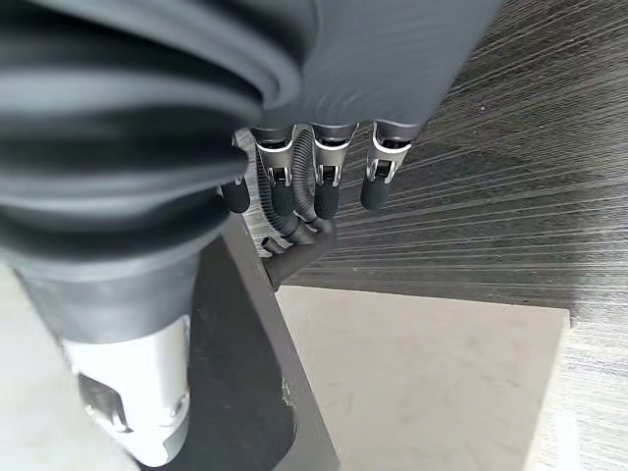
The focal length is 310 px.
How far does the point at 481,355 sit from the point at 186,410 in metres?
0.620

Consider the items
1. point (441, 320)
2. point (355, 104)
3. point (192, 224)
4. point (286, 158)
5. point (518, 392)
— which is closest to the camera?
point (192, 224)

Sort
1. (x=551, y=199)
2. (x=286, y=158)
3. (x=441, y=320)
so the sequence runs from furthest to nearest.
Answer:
(x=441, y=320)
(x=551, y=199)
(x=286, y=158)

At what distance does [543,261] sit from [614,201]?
0.502ft

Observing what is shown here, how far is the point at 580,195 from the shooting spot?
518 millimetres

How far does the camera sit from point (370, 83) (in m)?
0.080

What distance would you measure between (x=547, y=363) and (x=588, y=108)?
15.96 inches

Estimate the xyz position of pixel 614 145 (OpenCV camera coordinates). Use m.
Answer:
(0.479, -0.162, 0.461)

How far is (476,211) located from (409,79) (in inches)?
26.06

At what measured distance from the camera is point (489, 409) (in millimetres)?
463

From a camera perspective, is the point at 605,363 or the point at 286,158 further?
the point at 605,363

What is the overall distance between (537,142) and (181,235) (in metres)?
0.660

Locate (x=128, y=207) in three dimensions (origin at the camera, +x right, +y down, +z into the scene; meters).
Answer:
(-0.028, -0.007, 0.051)

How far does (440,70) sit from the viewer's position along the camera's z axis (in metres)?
0.080

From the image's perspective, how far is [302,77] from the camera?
7.1 centimetres

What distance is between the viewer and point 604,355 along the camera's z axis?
1.959ft

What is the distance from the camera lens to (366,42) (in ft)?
0.218

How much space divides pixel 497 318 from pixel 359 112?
69.9 centimetres

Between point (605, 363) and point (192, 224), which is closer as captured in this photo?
point (192, 224)

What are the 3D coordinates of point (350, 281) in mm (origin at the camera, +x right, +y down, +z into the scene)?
(171, 94, 1004)

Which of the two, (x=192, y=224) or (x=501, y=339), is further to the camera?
(x=501, y=339)

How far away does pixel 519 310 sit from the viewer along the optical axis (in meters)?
0.647

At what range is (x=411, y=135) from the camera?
0.418ft
